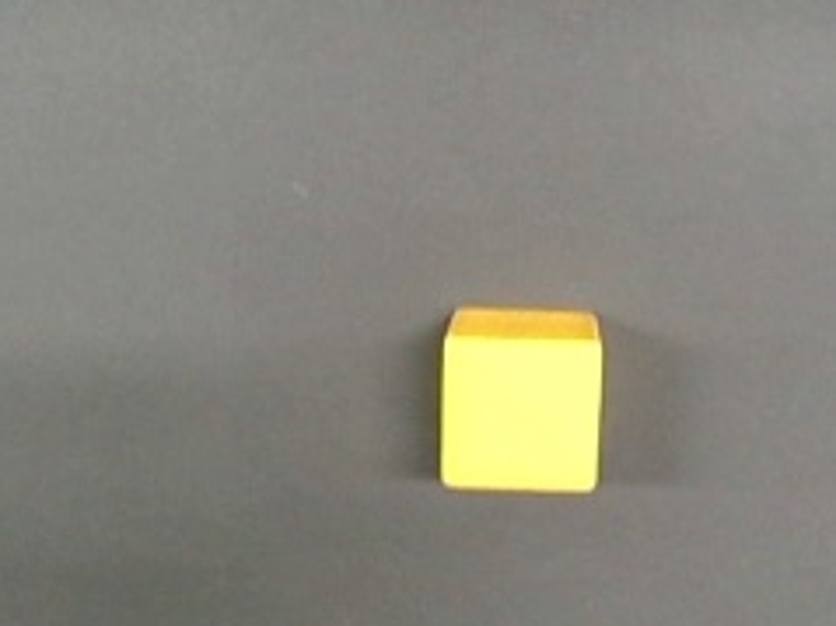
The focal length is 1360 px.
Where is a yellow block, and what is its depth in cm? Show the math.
Pixel: (522, 372)
Edges: (442, 400), (599, 400)
Size in the image = 599 - 442 = 157 px
Actual size ≈ 5.0 cm
Distance from the camera = focal length × actual size / size in the image = 1360 × 5.0 / 157 = 43.3 cm
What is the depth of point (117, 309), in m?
0.478
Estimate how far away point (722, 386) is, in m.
0.483
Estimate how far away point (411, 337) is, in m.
0.480
